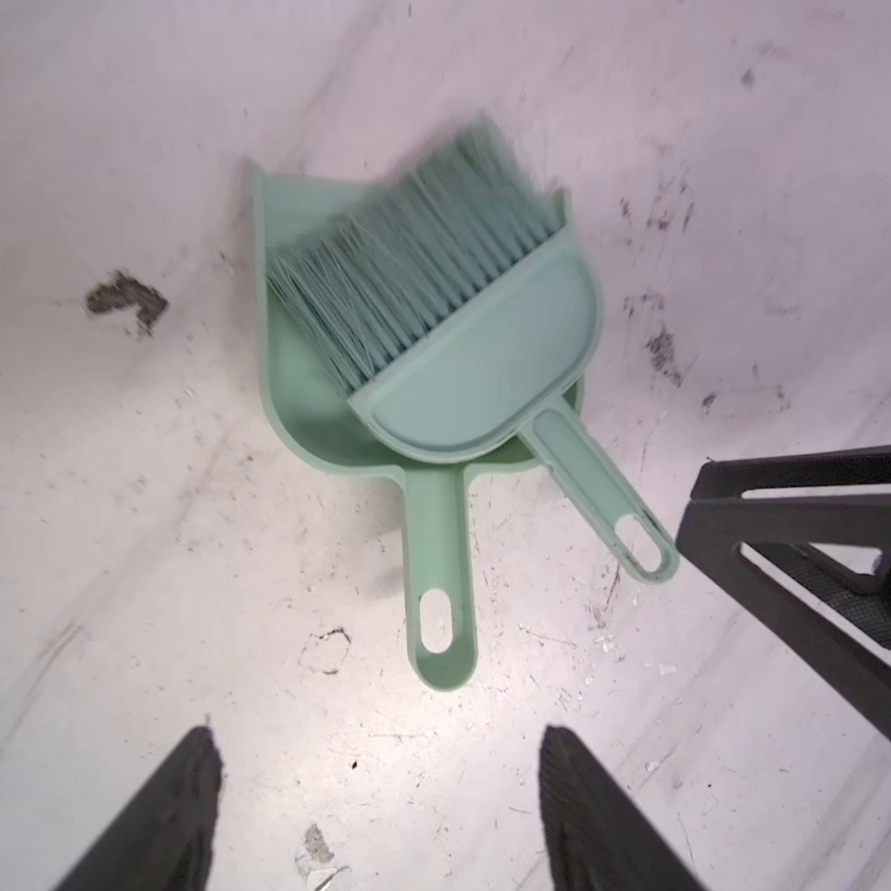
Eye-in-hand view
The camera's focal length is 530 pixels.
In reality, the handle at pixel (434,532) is 30mm wide.
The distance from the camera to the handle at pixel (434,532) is 233mm.
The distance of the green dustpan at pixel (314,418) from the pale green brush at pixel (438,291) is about 75mm.
